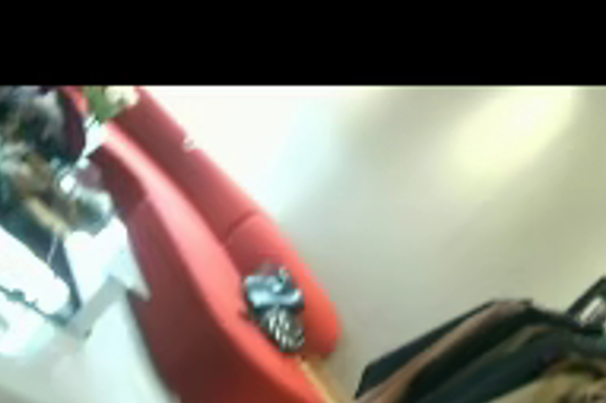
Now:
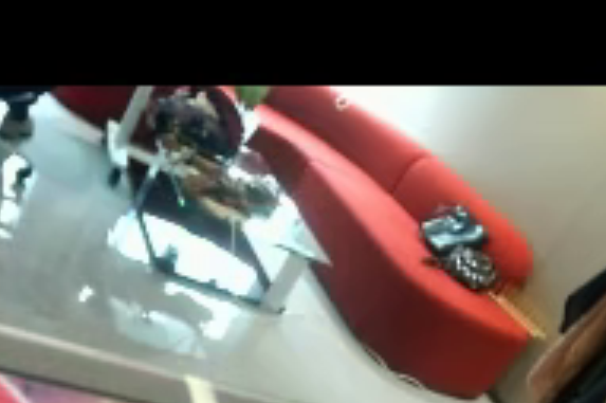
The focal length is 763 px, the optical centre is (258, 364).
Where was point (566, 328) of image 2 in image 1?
[359, 395]
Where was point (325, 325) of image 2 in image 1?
[129, 358]
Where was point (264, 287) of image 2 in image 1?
[74, 307]
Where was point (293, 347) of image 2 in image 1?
[94, 373]
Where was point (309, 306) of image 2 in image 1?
[117, 336]
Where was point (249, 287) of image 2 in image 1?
[58, 305]
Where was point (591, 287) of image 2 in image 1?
[383, 362]
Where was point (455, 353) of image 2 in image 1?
out of view
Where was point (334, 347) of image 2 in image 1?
[135, 381]
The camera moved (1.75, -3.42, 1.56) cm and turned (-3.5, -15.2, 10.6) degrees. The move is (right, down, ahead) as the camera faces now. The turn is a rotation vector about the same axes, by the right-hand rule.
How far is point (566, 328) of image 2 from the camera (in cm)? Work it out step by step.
Match in image 1: (359, 395)
Lens distortion: small
Corrected for the turn = (359, 395) rotated by (3.5, 15.2, -10.6) degrees = (577, 309)
Parallax in y = 309 - 328 = -19 px
Pixels from centre = 309 - 364 = -55 px
Depth = (focal length · move down - pixels from centre · move ahead) / parallax = (763 · (-3.42) - (-55) · 1.56) / (-19) = (-2609.46 - (-85.8)) / (-19) = -2523.66 / (-19) = 132.8 cm
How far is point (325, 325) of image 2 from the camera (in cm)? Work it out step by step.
Match in image 1: (129, 358)
Lens distortion: small
Corrected for the turn = (129, 358) rotated by (3.5, 15.2, -10.6) degrees = (328, 317)
Parallax in y = 317 - 325 = -8 px, too small to triangulate
Estimated depth ≈ 293.7 cm
